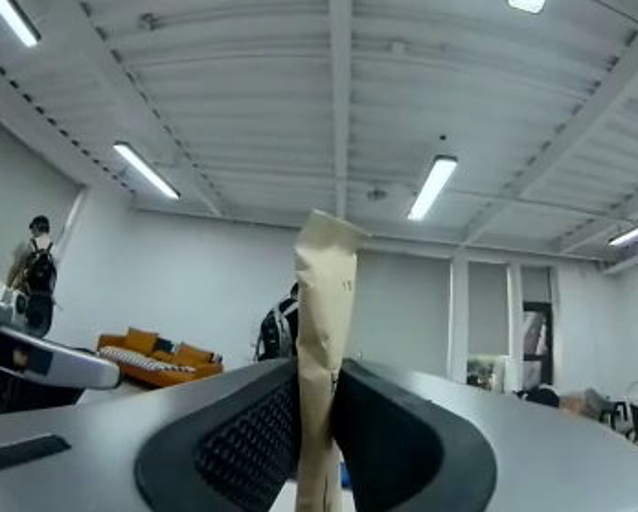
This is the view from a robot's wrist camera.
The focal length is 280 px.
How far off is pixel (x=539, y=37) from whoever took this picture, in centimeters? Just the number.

107.0

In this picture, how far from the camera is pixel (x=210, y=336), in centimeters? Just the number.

384.9

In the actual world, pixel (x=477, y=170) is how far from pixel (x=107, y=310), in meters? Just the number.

5.537

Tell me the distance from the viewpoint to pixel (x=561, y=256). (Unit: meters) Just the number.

3.736

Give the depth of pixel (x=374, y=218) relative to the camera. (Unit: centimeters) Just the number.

387.6

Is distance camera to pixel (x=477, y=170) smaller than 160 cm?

No.

